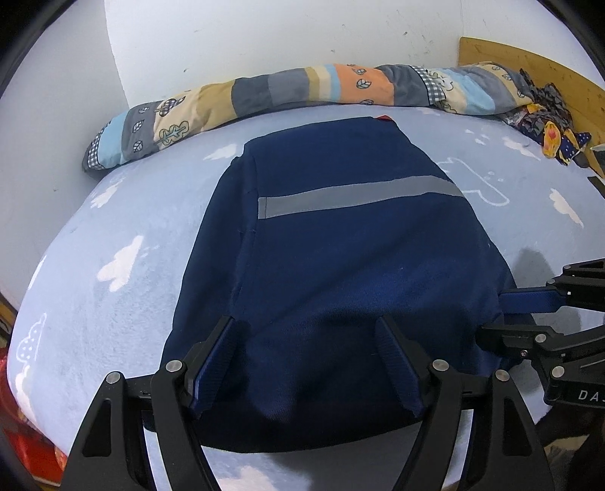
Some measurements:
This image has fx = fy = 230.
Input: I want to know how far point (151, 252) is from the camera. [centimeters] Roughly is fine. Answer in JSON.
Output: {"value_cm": 26}
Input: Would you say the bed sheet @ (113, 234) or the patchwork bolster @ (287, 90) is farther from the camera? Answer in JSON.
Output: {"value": "patchwork bolster"}
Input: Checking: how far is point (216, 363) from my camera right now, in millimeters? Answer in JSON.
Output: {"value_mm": 82}
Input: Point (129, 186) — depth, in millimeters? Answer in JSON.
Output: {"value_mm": 436}
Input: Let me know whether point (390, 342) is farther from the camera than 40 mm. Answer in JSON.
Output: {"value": true}
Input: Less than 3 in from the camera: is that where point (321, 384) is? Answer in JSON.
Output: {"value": false}
